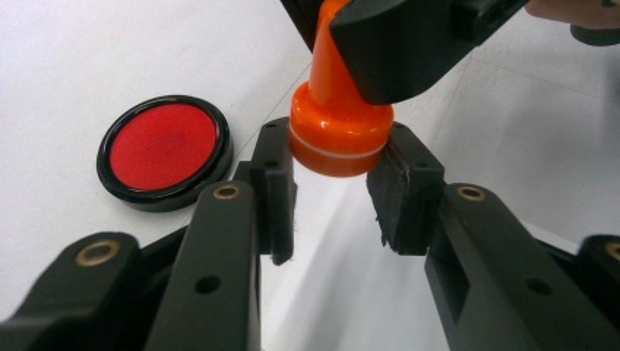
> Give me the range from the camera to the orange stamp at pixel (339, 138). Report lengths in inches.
3.0
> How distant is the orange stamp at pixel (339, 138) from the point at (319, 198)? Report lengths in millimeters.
87
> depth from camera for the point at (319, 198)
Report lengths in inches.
6.4
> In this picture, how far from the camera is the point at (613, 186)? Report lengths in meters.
0.160
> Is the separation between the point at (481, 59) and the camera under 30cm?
yes
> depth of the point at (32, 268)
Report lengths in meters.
0.148
